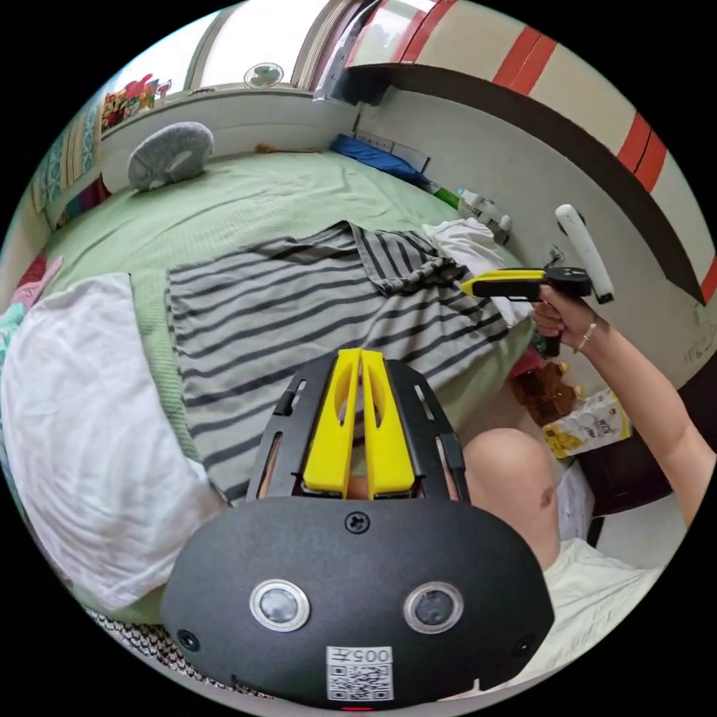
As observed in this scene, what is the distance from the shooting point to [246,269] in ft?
1.092

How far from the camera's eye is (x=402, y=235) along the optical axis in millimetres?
456

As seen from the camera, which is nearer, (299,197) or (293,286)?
(293,286)

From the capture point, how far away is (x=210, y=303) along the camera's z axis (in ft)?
0.930

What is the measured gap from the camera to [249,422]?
232mm

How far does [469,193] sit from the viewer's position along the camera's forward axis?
2.388ft

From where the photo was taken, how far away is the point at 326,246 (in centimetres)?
39.2

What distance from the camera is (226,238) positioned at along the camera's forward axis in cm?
36.4

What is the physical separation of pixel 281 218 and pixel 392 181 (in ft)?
2.801

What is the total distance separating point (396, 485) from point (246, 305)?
0.337 m

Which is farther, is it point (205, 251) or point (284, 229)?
point (284, 229)

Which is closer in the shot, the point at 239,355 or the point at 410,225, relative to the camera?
the point at 239,355

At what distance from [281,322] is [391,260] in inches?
10.85

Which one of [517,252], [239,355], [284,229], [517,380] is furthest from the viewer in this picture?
[517,380]

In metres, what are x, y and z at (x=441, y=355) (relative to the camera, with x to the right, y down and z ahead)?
(0.145, -0.012, 0.358)

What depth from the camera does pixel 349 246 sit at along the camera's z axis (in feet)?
1.380

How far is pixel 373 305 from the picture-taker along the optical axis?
0.372 metres

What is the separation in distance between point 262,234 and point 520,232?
4.325 feet

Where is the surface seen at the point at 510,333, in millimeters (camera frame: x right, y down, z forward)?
(418, -81, 494)

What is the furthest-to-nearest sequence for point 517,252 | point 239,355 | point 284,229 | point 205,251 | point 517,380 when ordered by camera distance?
point 517,380, point 517,252, point 284,229, point 205,251, point 239,355

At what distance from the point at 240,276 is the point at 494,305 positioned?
533 mm

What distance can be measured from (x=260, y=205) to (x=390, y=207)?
1.479 ft

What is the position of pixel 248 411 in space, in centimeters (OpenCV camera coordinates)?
(-14.2, 6.1, 23.8)
